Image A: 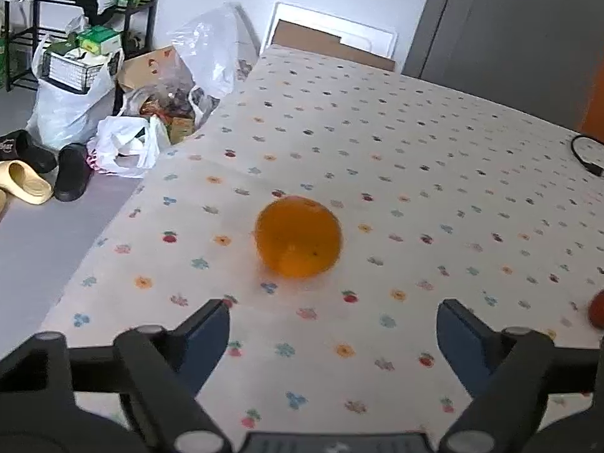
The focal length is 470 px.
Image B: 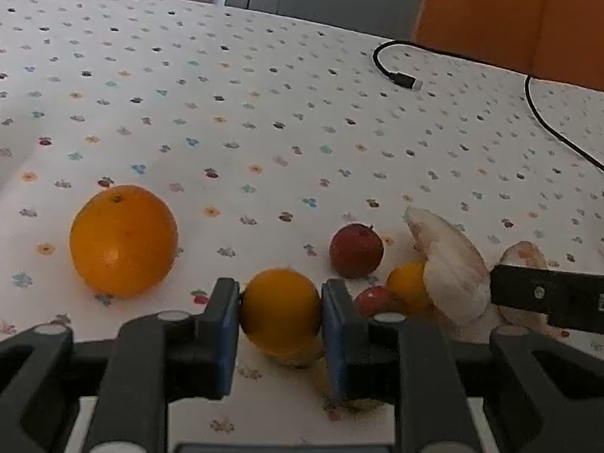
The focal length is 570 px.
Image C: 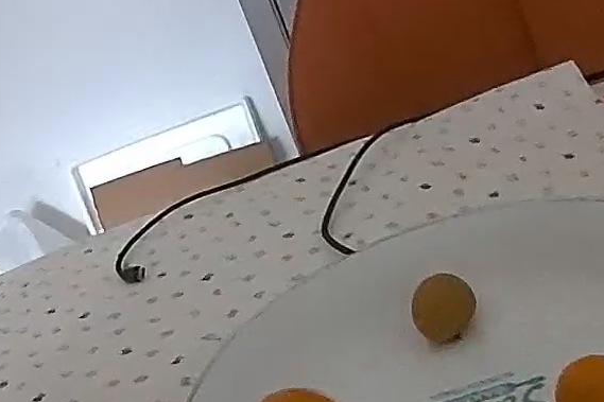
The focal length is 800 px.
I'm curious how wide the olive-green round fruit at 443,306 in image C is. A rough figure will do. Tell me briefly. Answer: Roughly 1 in.
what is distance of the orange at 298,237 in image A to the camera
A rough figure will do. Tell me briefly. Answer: Estimated at 8 in.
